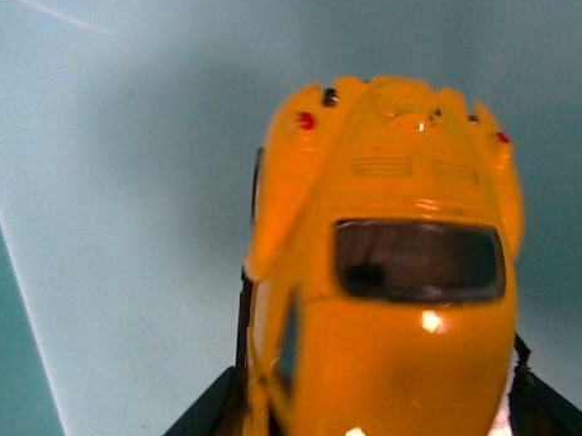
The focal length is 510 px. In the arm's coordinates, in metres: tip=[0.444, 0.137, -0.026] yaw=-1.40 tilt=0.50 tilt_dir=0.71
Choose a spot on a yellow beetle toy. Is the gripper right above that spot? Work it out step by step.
Yellow beetle toy: pixel (392, 295)
Where the gripper would land: (364, 369)
Error right in the image ≈ 0.008 m
Error up in the image ≈ 0.020 m
Image right, in the arm's axes = (cos(yaw), sin(yaw)) = (cos(-1.40), sin(-1.40)) = (0.170, -0.985)
Image up, in the arm's axes = (-sin(yaw), cos(yaw)) = (0.985, 0.170)
Move = error right × image right + error up × image up = 0.008 × (0.170, -0.985) + 0.020 × (0.985, 0.170) = (0.021, -0.004) m
Target = tip + move = (0.444, 0.137) + (0.021, -0.004) = (0.465, 0.133) m
Length of the move = √(0.021² + (-0.004)²) = 0.021 m
Lined up (within 0.02 m)? 0.021 ≥ 0.02, so no
